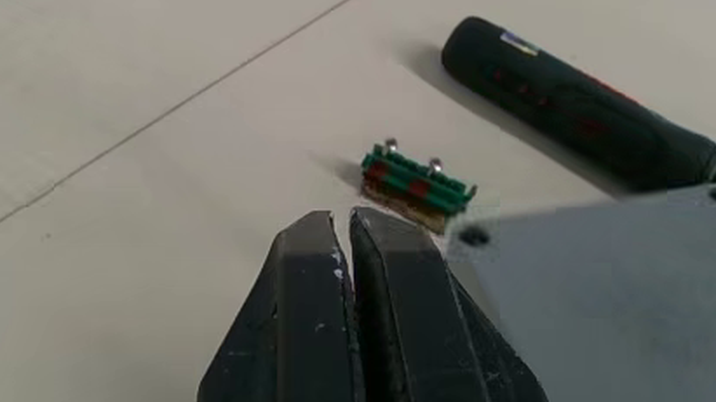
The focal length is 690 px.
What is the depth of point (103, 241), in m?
0.245
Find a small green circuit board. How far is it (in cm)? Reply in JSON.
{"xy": [406, 187], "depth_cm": 29.1}
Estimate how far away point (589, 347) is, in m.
0.127
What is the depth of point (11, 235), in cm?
23.5
